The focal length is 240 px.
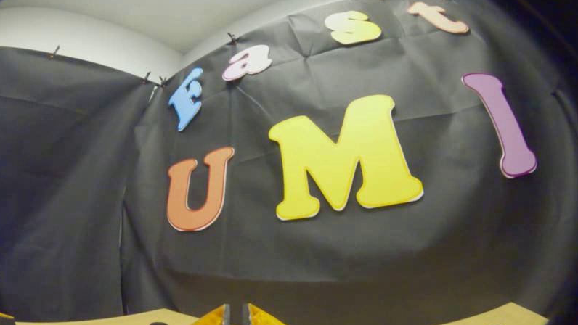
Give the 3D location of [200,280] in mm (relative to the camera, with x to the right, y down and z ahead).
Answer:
(-246, 384, 556)

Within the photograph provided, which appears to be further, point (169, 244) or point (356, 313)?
point (169, 244)

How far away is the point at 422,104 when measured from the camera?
20.68 inches

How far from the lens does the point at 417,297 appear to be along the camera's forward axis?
36.7 cm

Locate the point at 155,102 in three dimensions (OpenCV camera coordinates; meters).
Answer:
(-0.748, -0.435, 1.167)

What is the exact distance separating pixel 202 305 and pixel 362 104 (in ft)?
2.648

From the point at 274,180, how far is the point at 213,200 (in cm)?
21.1

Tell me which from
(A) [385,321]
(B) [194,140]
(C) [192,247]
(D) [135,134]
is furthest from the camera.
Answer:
(D) [135,134]

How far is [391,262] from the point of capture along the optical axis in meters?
0.419

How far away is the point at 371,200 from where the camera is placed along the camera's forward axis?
1.621 feet

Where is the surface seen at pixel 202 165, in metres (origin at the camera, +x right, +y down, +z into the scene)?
(-0.302, 0.005, 0.780)

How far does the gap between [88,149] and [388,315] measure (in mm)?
1317

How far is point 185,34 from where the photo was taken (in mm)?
1901

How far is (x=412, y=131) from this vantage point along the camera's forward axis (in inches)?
20.25

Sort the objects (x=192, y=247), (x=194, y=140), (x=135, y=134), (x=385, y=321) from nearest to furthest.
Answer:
(x=385, y=321) → (x=192, y=247) → (x=194, y=140) → (x=135, y=134)

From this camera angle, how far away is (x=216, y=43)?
1.869 metres

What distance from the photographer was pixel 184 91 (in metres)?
1.103

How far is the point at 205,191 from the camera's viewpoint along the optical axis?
2.341 feet

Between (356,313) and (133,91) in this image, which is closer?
(356,313)

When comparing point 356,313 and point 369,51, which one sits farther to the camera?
point 369,51

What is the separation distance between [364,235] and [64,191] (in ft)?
3.614

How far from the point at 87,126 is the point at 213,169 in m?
0.773

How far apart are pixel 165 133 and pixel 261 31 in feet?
2.525
